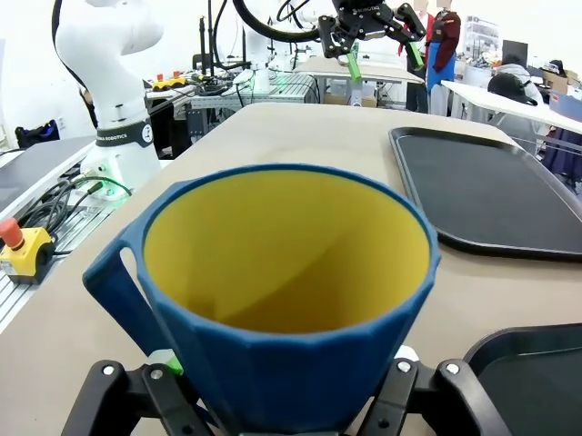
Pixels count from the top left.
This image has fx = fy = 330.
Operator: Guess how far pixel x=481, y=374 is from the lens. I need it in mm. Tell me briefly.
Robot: Measured from the camera, pixel x=481, y=374 is 158 mm away.
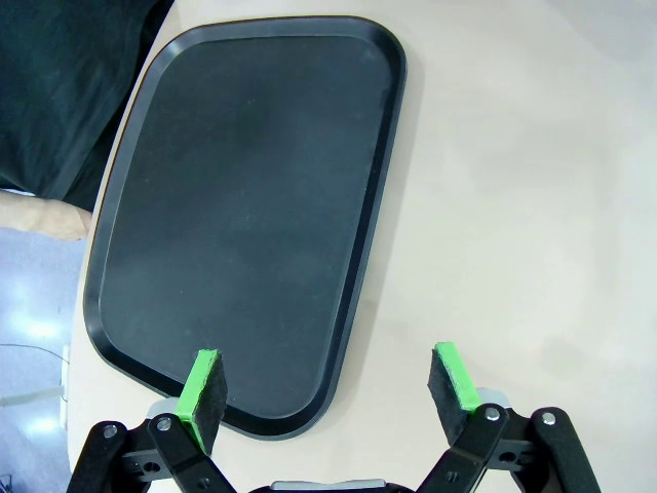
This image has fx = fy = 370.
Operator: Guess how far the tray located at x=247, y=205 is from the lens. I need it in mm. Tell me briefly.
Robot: Measured from the camera, the tray located at x=247, y=205 is 286 mm away.
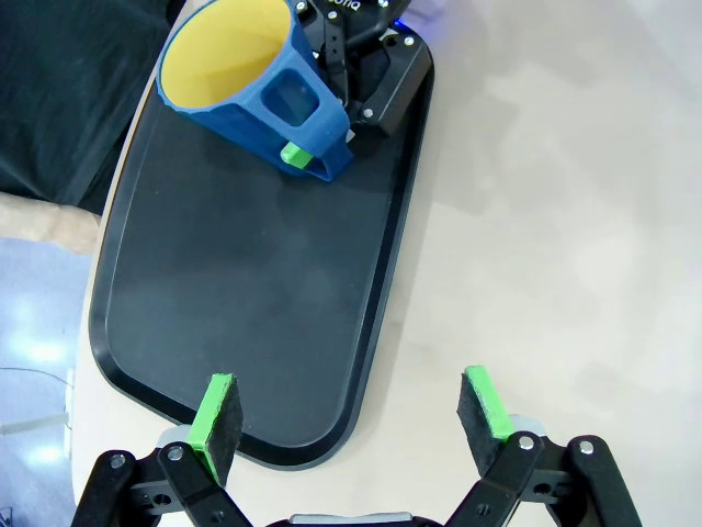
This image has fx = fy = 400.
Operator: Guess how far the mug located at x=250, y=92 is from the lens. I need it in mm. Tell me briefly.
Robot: Measured from the camera, the mug located at x=250, y=92 is 153 mm away.
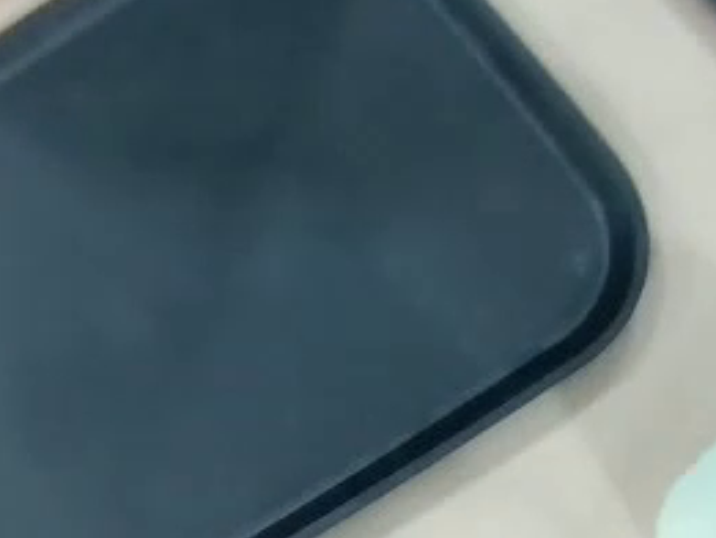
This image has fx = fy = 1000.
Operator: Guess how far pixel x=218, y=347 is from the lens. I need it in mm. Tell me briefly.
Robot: Measured from the camera, pixel x=218, y=347 is 386 mm away.
